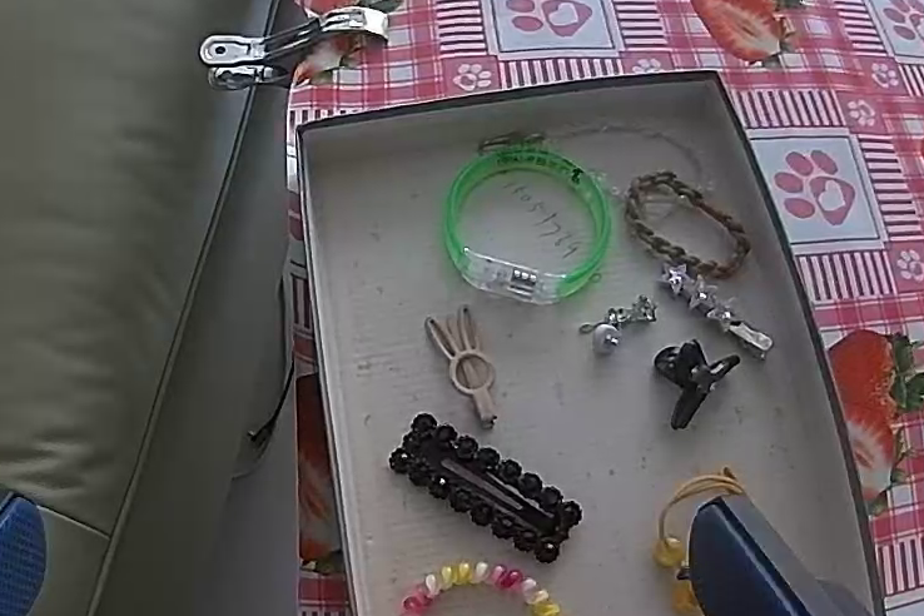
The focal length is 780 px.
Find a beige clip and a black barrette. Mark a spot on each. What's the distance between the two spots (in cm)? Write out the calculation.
Beige clip: at (465, 366), depth ≈ 32.4 cm
Black barrette: at (483, 487), depth ≈ 29.9 cm
Difference in the image plane ≈ 4.7 cm
Depth difference = 32.4 − 29.9 = 2.5 cm
Distance = √(difference in the image plane² + depth difference²) = √(4.7² + 2.5²) = 5.3 cm
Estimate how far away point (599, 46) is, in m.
0.393
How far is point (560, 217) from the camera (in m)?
0.349
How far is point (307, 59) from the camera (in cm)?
41.2
